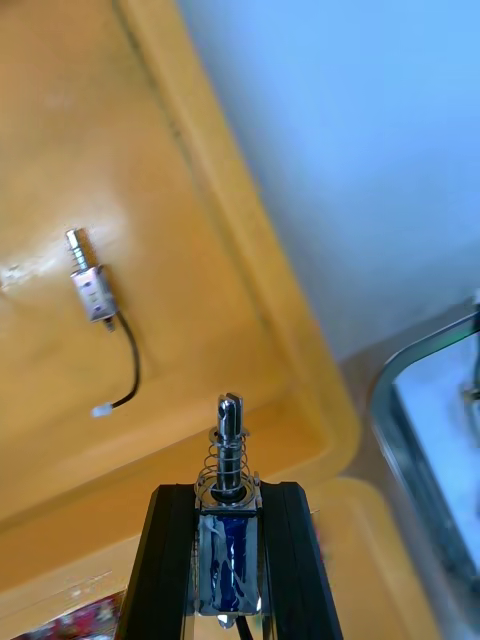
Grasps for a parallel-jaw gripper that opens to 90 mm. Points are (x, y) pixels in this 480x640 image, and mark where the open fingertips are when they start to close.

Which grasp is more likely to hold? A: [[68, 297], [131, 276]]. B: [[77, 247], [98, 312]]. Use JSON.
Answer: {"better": "A", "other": "too_narrow"}

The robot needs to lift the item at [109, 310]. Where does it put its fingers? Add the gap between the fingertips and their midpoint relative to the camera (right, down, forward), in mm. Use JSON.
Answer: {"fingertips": [[66, 287], [126, 269]], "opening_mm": 38, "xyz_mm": [-80, -19, 233]}

